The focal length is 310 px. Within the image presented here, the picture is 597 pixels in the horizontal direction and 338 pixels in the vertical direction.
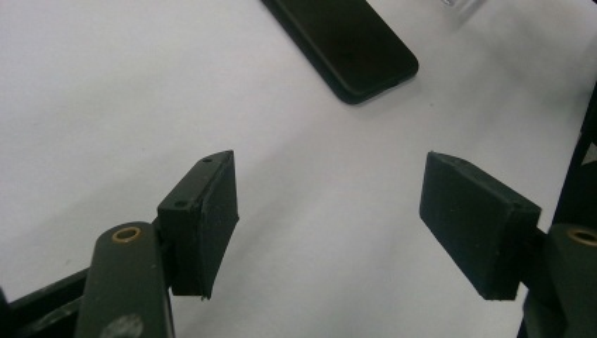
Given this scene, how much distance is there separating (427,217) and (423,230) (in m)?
0.07

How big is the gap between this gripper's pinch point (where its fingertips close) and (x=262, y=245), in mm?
57

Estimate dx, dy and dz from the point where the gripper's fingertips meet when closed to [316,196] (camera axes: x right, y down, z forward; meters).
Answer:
(0.000, 0.013, 0.054)

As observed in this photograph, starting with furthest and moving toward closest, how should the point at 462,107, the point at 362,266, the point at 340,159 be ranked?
1. the point at 462,107
2. the point at 340,159
3. the point at 362,266

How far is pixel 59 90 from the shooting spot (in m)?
0.15

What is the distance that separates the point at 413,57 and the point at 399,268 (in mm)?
152

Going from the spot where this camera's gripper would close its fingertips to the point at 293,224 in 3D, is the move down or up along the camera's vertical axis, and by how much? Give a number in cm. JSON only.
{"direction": "down", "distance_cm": 2.6}

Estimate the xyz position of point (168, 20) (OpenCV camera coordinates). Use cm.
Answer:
(-8.0, -9.1, 18.6)

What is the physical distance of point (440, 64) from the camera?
0.811 ft

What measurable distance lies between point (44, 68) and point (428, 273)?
0.23m

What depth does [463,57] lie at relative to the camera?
262mm

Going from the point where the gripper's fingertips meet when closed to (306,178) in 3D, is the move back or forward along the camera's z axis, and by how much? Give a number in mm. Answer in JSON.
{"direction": "forward", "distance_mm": 57}

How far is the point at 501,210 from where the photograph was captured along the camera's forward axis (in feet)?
0.23

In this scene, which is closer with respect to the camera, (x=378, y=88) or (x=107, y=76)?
(x=107, y=76)

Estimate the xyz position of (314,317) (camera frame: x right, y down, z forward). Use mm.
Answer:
(7, 69, 141)

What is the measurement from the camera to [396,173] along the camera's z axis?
18.8cm

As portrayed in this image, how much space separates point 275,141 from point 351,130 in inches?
2.01

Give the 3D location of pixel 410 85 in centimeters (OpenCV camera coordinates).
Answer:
(8.3, -6.2, 22.6)

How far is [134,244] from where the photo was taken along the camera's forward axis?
0.07 meters

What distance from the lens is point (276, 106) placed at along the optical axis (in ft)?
0.60

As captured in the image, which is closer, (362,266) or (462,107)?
(362,266)

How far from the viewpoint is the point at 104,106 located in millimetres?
153

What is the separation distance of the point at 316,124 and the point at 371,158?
0.130ft

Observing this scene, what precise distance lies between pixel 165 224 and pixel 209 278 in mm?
17

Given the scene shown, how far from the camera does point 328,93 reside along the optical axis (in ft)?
0.65

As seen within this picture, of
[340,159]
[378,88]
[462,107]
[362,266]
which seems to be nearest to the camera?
[362,266]
